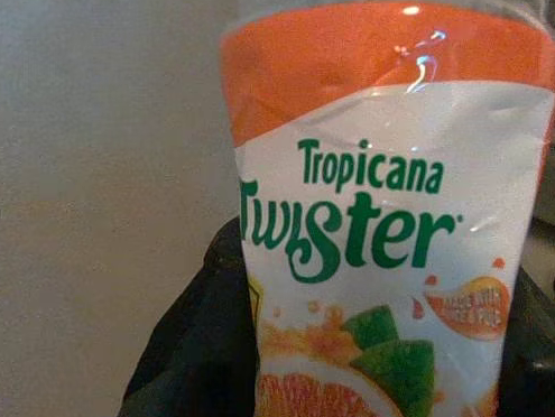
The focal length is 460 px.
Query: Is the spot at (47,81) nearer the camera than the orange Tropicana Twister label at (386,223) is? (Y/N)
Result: N.
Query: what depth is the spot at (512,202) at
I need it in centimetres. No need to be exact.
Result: Approx. 6cm.
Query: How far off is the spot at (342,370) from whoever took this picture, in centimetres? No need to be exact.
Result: Approx. 6cm.
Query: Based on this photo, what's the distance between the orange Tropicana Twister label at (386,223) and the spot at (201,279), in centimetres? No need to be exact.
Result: Approx. 3cm.
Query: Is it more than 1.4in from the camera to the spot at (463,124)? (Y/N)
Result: Y.
